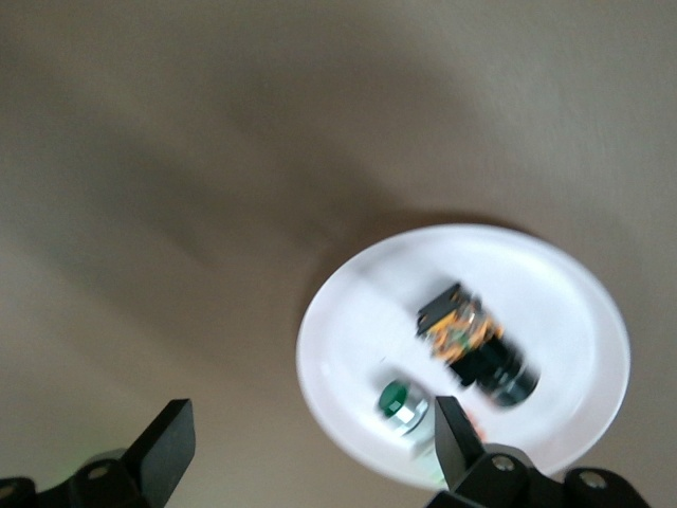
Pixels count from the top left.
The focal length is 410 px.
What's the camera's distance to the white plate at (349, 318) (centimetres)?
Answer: 25.0 centimetres
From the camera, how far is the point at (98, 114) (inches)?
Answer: 9.2 inches
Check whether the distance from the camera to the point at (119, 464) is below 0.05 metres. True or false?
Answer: false
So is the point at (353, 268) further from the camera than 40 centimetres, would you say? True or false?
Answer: false
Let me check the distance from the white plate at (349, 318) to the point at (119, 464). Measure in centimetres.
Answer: 15.7 centimetres
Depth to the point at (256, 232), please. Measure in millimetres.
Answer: 245 millimetres
